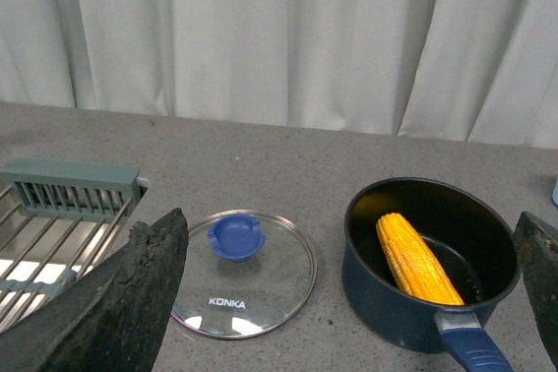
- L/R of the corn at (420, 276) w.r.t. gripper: Right.
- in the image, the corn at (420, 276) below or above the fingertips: Below.
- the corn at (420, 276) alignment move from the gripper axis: 0.093 m right; 0.220 m down.
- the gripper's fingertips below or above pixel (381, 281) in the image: Above.
